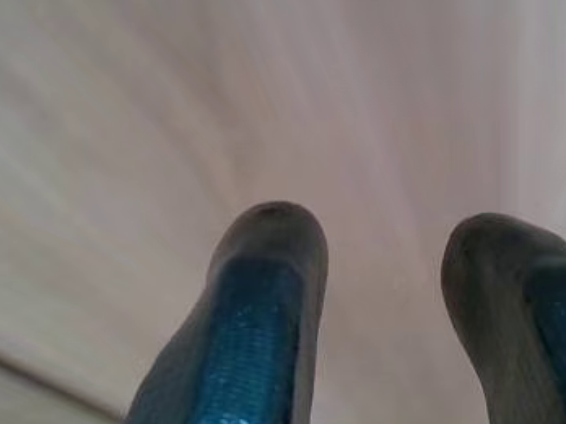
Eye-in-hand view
Q1. Let me know the depth of point [72, 155].
1. 29.2 centimeters
2. 90.3 centimeters
3. 51.3 centimeters
4. 16.6 centimeters
A1. 1. 29.2 centimeters

Q2. Along the viewing direction, how far away is point [257, 98]?
1. 25.4 centimeters
2. 16.8 centimeters
A2. 1. 25.4 centimeters

Q3. Of point [420, 140] and point [135, 187], is the latter farther from the camera?
1. Yes
2. No
A3. 1. Yes

Q4. hey which is further back, point [44, 224] or point [378, 138]
1. point [44, 224]
2. point [378, 138]
A4. 1. point [44, 224]

Q5. 53 centimeters — is point [64, 38] closer than that to the camera?
1. No
2. Yes
A5. 2. Yes

Q6. So how far is point [257, 98] from point [44, 224]?
1. 33.3 centimeters
2. 15.8 centimeters
A6. 2. 15.8 centimeters

Q7. In three-dimensional space, how far apart are point [64, 38] and point [420, 140]?
1. 14.2 centimeters
2. 9.2 centimeters
A7. 1. 14.2 centimeters

